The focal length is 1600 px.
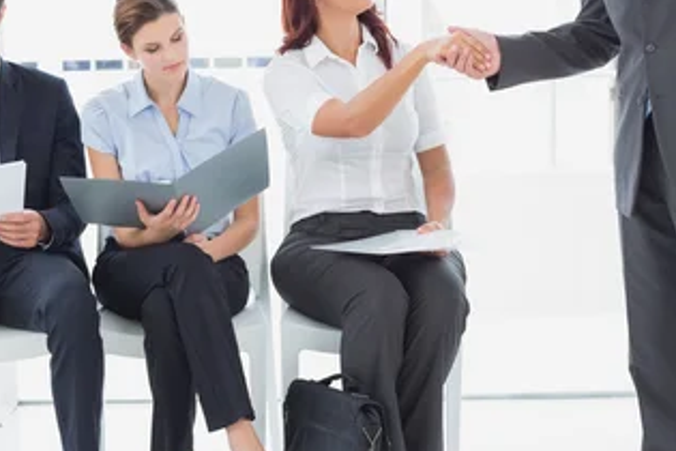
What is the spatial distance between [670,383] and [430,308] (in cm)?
55

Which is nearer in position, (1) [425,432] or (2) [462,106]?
(1) [425,432]

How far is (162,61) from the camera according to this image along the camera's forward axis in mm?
3629

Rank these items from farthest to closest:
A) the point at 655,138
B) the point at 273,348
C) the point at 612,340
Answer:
the point at 612,340 > the point at 273,348 > the point at 655,138

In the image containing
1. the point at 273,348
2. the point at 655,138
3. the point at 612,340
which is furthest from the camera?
the point at 612,340

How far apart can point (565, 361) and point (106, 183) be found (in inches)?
75.2

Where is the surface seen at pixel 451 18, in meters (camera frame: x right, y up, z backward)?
(0.33, 0.60, -4.59)

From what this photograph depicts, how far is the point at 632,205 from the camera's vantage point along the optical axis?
134 inches

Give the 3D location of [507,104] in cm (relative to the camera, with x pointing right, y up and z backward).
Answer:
(49, 35, -467)

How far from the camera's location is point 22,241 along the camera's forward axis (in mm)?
3512

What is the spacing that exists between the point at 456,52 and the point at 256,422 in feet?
3.14

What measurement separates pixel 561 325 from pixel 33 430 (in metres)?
1.56

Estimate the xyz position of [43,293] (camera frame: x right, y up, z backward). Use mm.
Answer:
(-633, -145, -3472)

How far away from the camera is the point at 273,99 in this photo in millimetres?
3655

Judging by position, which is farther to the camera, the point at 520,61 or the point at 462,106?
the point at 462,106

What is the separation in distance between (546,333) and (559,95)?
2.33 ft

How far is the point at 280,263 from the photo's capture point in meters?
3.63

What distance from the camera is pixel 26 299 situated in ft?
11.5

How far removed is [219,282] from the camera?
3.44 metres

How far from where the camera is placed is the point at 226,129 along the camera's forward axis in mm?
3720

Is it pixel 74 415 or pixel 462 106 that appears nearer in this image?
pixel 74 415

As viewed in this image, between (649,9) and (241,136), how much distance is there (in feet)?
3.36

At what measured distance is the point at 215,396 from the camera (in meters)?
3.35
